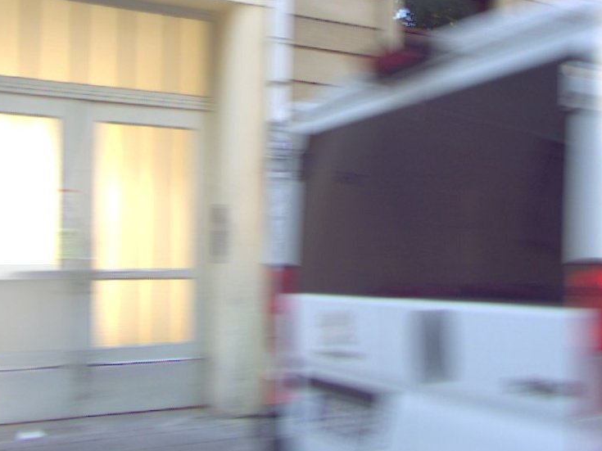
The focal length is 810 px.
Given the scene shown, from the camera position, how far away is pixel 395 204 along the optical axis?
2.75m

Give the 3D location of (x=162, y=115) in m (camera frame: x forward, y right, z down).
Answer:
(6.33, -1.08, -0.83)

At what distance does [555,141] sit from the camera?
205cm

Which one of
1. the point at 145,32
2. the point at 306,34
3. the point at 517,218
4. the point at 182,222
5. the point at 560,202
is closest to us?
the point at 560,202

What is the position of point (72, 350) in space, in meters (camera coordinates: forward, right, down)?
(5.99, -1.69, 0.90)

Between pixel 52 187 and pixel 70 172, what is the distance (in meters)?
0.17

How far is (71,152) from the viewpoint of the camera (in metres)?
5.96

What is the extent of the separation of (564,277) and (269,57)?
14.5ft

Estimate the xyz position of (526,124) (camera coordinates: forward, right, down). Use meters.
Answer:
(2.14, 0.60, -0.26)

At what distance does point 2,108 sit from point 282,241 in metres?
3.15

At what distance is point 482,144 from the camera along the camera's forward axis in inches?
96.4

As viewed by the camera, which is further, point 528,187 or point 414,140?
point 414,140

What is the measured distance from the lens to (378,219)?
2961 millimetres

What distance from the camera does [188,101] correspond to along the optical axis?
6437 millimetres

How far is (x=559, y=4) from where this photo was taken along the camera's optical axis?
7.11 ft

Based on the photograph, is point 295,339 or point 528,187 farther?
point 295,339

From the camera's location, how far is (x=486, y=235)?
2.35 metres

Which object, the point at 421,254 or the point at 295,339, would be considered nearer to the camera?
the point at 421,254

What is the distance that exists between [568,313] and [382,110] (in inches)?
44.5

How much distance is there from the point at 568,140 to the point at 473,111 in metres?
0.44

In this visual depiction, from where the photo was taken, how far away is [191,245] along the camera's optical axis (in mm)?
6476

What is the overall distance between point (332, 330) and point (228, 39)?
363cm

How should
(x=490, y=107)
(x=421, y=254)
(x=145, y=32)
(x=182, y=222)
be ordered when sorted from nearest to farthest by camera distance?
(x=490, y=107)
(x=421, y=254)
(x=182, y=222)
(x=145, y=32)
